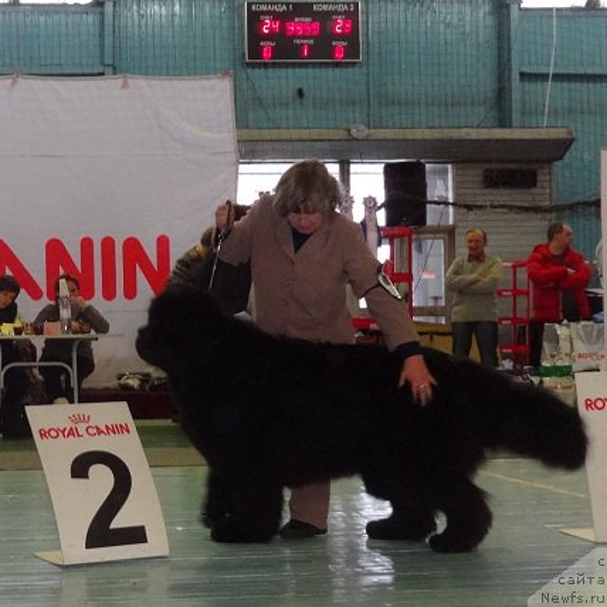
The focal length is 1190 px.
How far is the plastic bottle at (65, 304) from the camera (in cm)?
856.2
